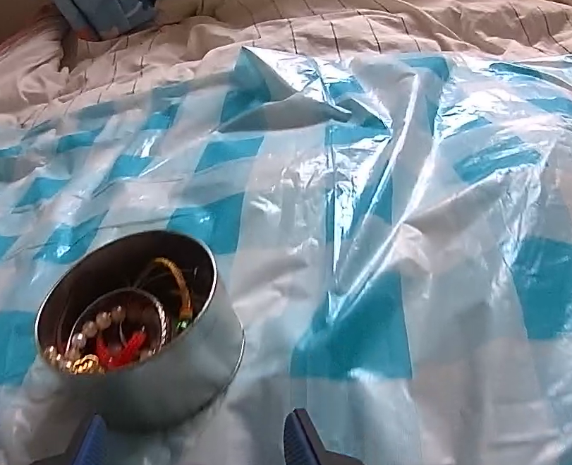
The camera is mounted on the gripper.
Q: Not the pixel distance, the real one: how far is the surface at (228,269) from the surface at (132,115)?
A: 0.349 m
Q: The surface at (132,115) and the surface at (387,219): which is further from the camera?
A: the surface at (132,115)
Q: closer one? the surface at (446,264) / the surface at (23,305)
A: the surface at (446,264)
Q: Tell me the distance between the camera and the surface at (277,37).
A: 0.547 m
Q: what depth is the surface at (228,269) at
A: 0.261 m
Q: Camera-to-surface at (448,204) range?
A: 0.239 m
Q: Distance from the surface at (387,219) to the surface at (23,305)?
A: 0.241 m
